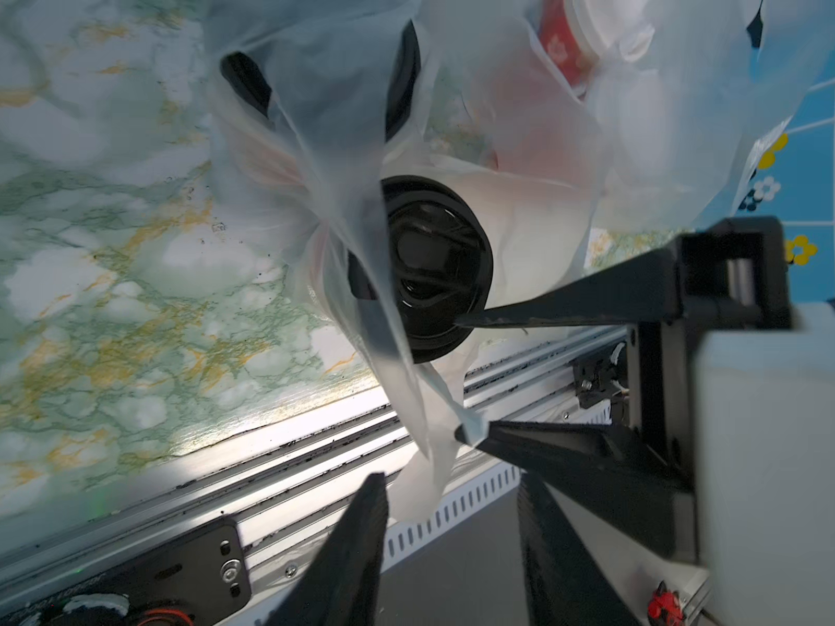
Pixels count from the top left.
In the wrist camera's image, what's the vertical gap between the black lid @ [438, 242] and the gripper's pointing direction? (in centimetres) Tell me briefly. 3.3 cm up relative to the gripper axis.
Which side of the fingers is the black lid @ [438, 242] on, and how far over? (in centimetres) Tell me briefly. For the black lid @ [438, 242]: 0.3 cm left.
Distance from the jaw tips to the black lid @ [438, 242] along the approach axis? (in centimetres) Tell me briefly. Still 9.9 cm.
